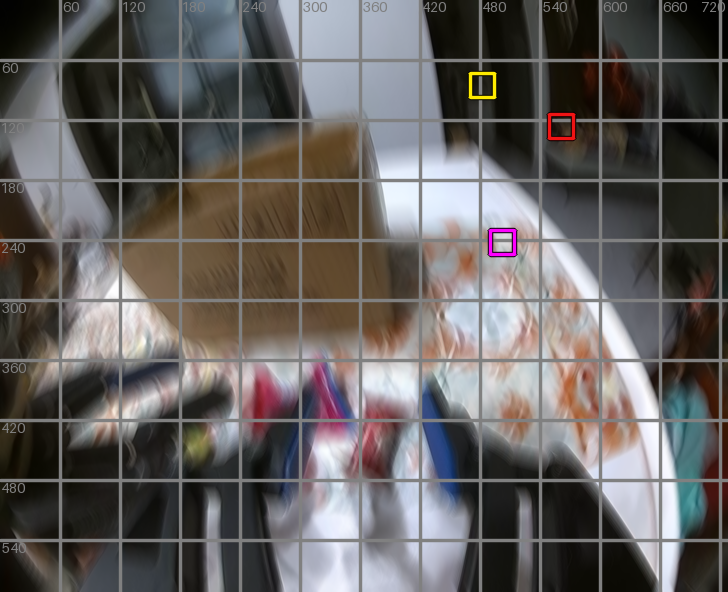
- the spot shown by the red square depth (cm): 138.3
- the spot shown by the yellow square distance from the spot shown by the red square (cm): 145.3
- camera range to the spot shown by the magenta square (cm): 29.0
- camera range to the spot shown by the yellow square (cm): 220.3
